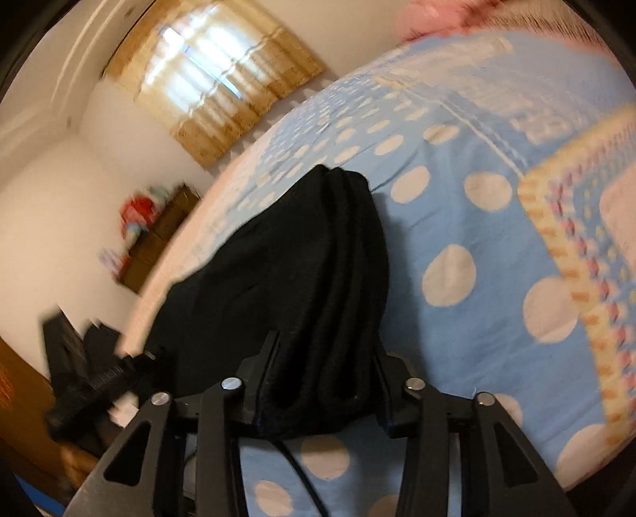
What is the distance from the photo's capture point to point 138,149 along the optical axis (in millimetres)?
1833

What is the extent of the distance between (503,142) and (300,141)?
1.240 feet

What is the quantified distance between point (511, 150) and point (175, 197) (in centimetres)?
261.0

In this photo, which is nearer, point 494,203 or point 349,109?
point 494,203

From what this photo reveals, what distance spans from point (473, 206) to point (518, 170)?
41 millimetres

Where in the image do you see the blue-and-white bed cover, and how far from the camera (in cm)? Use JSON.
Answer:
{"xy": [477, 199], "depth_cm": 10.7}

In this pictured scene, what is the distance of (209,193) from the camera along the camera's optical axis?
3.296 ft

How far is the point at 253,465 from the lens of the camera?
11.9cm

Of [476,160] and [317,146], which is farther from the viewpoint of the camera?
[317,146]

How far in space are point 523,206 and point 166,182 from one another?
295.6cm

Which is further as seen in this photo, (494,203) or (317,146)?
(317,146)

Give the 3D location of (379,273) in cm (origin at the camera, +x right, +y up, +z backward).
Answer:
(2.7, 0.0, -11.1)

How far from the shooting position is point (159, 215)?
1829 mm

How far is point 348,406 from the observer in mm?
79

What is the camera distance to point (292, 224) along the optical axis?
0.13 meters

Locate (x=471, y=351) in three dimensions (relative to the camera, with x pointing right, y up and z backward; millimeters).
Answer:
(62, -32, -83)

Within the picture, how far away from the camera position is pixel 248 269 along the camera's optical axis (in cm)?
14.9

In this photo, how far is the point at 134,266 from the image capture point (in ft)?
5.25

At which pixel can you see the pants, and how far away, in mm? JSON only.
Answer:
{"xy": [302, 255], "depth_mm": 115}
